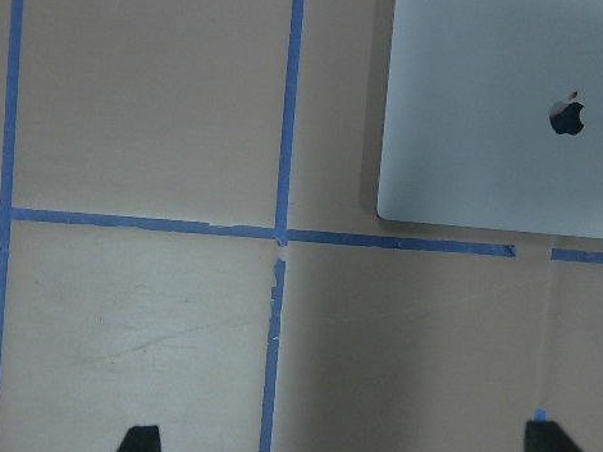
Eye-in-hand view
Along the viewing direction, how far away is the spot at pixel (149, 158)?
Somewhere near 0.515 m.

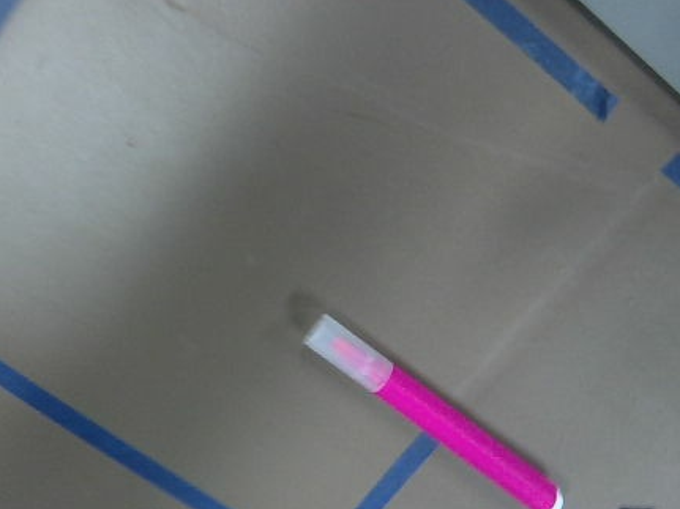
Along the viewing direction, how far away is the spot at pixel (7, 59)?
Somewhere near 0.281 m.

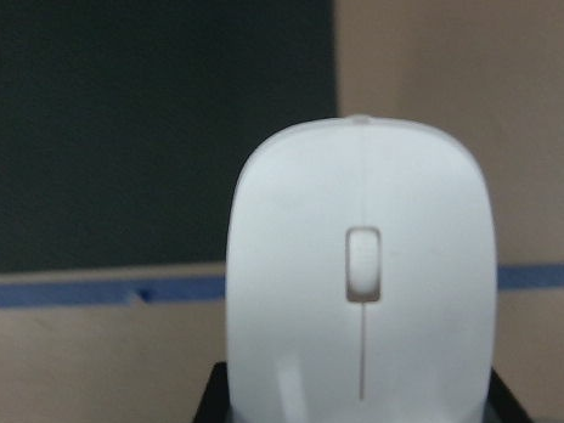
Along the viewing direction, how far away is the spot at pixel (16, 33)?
Somewhere near 0.177 m.

